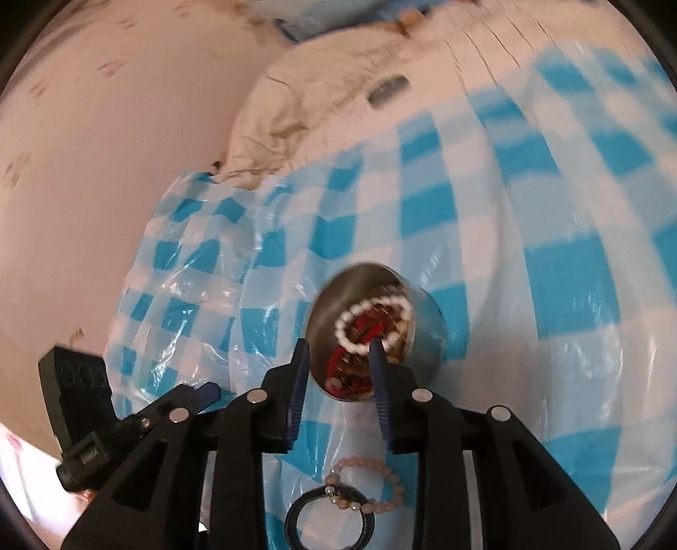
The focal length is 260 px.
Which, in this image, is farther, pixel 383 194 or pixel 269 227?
pixel 269 227

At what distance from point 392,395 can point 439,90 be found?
1.458 ft

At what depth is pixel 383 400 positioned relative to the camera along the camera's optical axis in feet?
0.28

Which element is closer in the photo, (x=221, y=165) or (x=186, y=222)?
(x=186, y=222)

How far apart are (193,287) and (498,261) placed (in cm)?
41.2

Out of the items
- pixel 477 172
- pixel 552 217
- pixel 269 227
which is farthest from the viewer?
pixel 269 227

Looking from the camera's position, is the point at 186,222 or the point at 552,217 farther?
the point at 186,222

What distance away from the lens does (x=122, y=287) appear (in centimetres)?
40.8

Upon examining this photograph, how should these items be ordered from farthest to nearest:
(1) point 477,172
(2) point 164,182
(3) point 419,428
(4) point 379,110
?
(2) point 164,182, (4) point 379,110, (1) point 477,172, (3) point 419,428

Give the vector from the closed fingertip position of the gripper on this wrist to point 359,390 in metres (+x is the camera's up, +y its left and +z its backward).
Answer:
(-0.032, -0.011, -0.025)

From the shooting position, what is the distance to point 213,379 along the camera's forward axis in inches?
12.77

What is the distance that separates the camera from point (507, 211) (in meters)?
0.15

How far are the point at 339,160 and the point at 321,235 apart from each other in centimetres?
16.0

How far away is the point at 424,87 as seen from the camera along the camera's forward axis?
0.35m

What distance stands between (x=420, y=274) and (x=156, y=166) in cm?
87.7

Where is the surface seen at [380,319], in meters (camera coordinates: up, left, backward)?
(-0.027, -0.029, -0.189)

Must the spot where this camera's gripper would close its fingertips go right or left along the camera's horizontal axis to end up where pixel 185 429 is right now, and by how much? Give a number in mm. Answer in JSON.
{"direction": "left", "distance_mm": 48}

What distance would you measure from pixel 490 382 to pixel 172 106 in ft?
3.61

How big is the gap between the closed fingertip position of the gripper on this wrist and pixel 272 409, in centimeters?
5.8

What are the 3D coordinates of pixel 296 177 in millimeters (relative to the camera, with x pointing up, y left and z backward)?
(153, 64, -354)

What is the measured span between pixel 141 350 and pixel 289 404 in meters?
0.40

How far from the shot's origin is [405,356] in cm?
13.7

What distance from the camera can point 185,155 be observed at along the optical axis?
2.289ft

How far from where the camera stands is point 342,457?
17.4cm

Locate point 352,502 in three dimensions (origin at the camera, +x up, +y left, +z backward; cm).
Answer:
(-16.4, -0.9, -14.2)

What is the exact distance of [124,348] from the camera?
337mm

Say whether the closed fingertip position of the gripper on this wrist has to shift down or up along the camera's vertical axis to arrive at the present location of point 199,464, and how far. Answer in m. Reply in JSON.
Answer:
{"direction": "down", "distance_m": 0.018}
